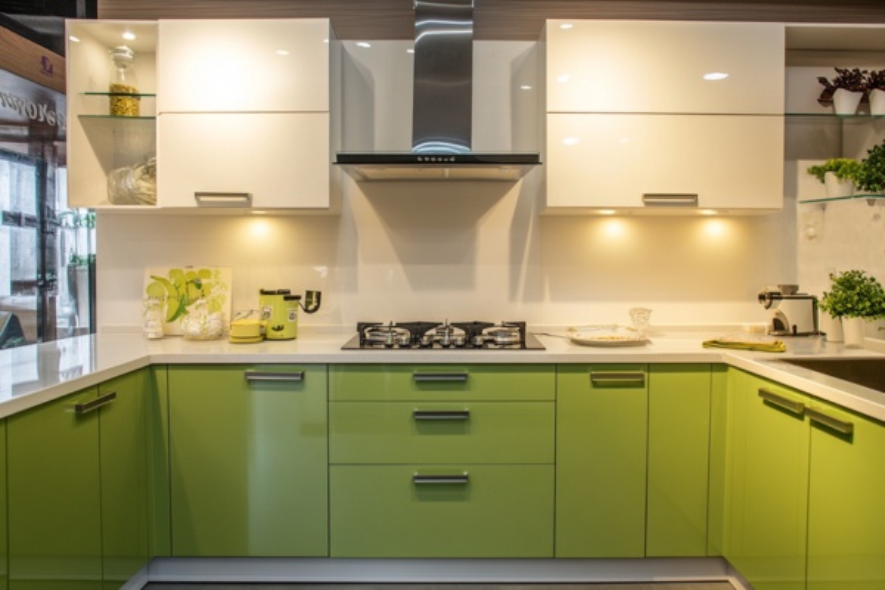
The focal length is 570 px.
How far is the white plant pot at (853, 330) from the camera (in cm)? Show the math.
Opposite edges: (853, 317), (853, 347)
Actual size: about 12.1 cm
Apparent size = 347 - 317 = 30 px
Distance from the camera = focal length * actual size / apparent size = 570 * 12.1 / 30 = 229.9 cm
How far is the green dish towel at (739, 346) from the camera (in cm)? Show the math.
Opposite edges: (701, 344), (786, 346)
Actual size: about 32.9 cm
Apparent size = sqrt((786 - 701)^2 + (346 - 344)^2) = 85 px
Distance from the camera = focal length * actual size / apparent size = 570 * 32.9 / 85 = 220.6 cm
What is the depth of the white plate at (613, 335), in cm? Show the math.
Opposite edges: (566, 336), (647, 336)
Actual size: about 34.7 cm
Apparent size = 647 - 566 = 81 px
Distance from the camera = focal length * actual size / apparent size = 570 * 34.7 / 81 = 244.2 cm
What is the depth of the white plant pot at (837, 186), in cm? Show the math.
Opposite edges: (823, 185), (854, 185)
Actual size: about 13.4 cm
Apparent size = 854 - 823 = 31 px
Distance from the camera = focal length * actual size / apparent size = 570 * 13.4 / 31 = 246.4 cm
